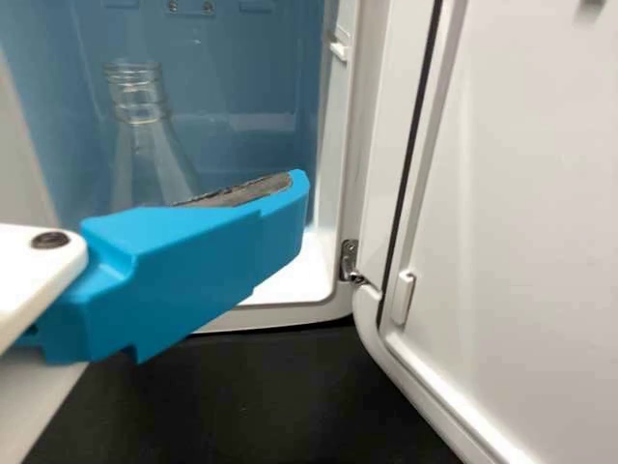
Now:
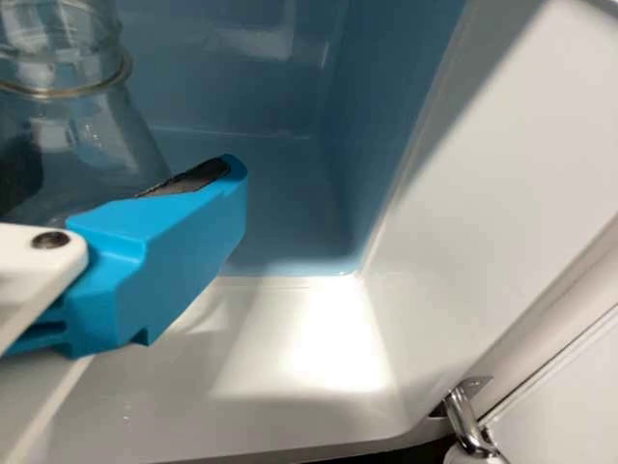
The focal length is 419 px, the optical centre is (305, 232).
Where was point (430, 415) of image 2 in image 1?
[339, 279]
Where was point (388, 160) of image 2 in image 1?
[318, 156]
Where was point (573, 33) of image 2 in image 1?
[339, 71]
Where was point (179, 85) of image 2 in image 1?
[211, 143]
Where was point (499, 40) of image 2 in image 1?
[331, 81]
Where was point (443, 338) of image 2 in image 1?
[335, 227]
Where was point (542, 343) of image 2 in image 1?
[362, 205]
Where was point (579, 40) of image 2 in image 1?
[340, 73]
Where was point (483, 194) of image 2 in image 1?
[335, 147]
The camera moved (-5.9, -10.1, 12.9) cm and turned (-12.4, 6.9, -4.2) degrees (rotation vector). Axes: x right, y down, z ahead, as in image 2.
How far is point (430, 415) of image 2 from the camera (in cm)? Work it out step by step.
Same point in image 1: (339, 279)
Lens distortion: small
Without the rotation = (339, 279) rotated by (12.4, -6.9, 4.2) degrees = (288, 188)
Disparity in y = 188 - 415 = -227 px
Pixels from centre = 188 - 232 = -44 px
Depth = (focal length · move down - pixels from centre · move ahead) / disparity = (419 · (-10.1) - (-44) · 12.9) / (-227) = (-4231.9 - (-567.6)) / (-227) = -3664.3 / (-227) = 16.1 cm
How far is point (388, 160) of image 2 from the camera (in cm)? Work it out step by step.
Same point in image 1: (318, 156)
Lens distortion: small
Without the rotation = (318, 156) rotated by (12.4, -6.9, 4.2) degrees = (276, 56)
Disparity in x = 276 - 388 = -112 px
Pixels from centre = 276 - 305 = -29 px
Depth = (focal length · move right - pixels from centre · move ahead) / disparity = (419 · (-5.9) - (-29) · 12.9) / (-112) = (-2472.1 - (-374.1)) / (-112) = -2098 / (-112) = 18.7 cm
